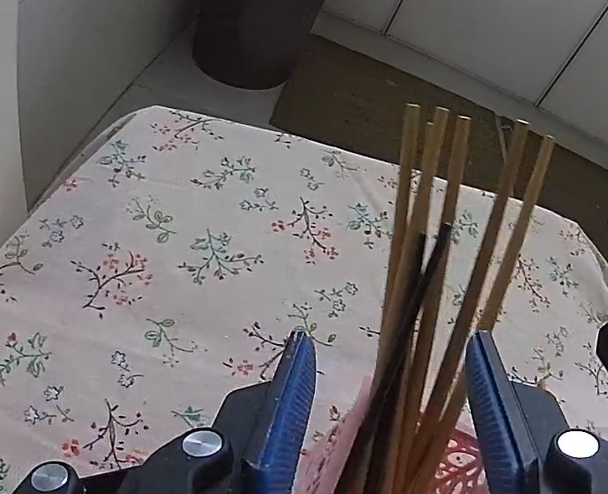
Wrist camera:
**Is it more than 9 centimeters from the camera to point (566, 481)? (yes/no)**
No

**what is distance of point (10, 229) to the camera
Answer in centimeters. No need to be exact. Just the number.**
34

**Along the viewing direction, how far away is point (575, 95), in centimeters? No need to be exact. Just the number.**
106

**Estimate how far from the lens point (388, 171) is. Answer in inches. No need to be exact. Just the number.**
18

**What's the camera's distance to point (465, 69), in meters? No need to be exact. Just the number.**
1.09

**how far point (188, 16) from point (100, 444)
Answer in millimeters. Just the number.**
918

